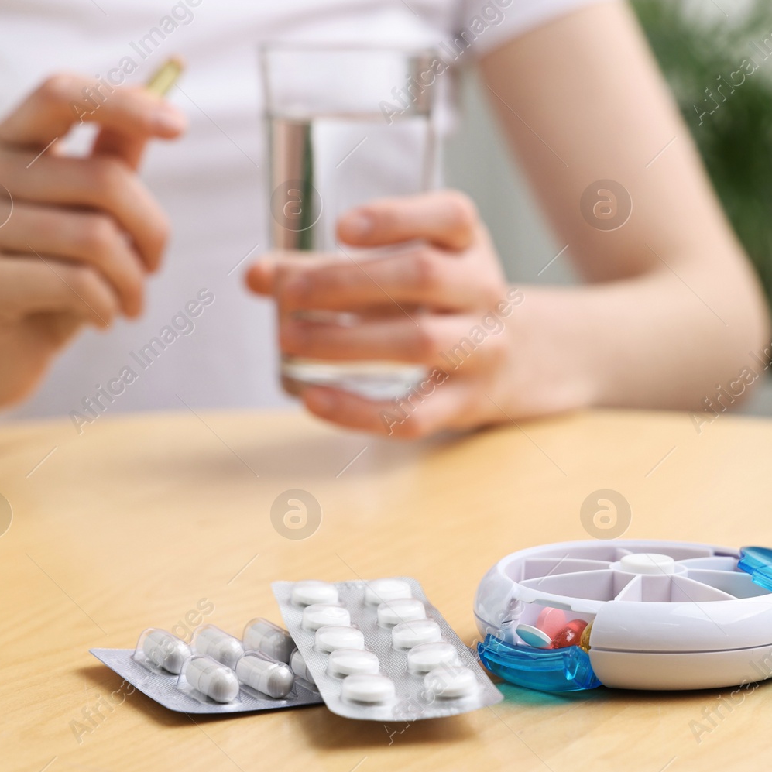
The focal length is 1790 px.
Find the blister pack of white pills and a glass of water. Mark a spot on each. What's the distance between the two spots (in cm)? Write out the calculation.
Blister pack of white pills: at (214, 668), depth ≈ 46.0 cm
Glass of water: at (344, 168), depth ≈ 69.9 cm
Difference across the image ≈ 15.5 cm
Depth difference = 69.9 - 46.0 = 23.9 cm
Straight-line distance = √(difference across the image² + depth difference²) = √(15.5² + 23.9²) = 28.5 cm
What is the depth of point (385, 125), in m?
0.697
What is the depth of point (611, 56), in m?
0.999
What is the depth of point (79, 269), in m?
0.709
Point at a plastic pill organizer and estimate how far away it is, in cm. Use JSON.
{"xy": [682, 614], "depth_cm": 45.8}
